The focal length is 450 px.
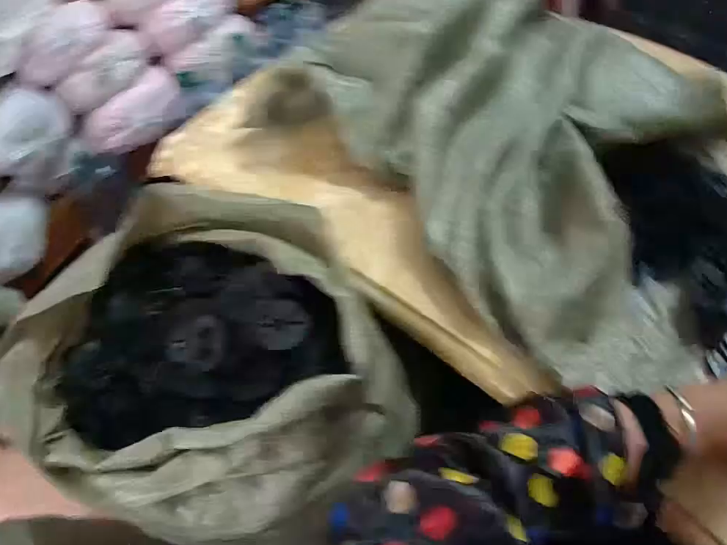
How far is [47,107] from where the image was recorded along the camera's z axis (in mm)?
1280

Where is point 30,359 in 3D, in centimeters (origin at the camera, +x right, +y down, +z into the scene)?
(-40.8, 9.1, 43.6)

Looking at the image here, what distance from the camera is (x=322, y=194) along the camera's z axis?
592 millimetres

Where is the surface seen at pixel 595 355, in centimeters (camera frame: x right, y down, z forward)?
(20.5, 6.5, 35.3)

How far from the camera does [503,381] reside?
1.281ft

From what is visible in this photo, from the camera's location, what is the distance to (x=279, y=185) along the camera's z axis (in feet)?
2.051

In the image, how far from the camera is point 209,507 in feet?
1.164

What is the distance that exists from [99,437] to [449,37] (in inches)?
26.19

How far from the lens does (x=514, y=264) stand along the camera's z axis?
42.4 centimetres

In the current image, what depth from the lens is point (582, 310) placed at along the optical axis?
1.181ft

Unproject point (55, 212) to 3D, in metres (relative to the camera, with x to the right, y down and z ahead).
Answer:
(-1.133, -0.270, 1.401)

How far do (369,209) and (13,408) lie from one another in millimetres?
504

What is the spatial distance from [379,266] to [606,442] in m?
0.322

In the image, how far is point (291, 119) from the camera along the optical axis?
2.084ft

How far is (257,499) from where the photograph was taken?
350 millimetres
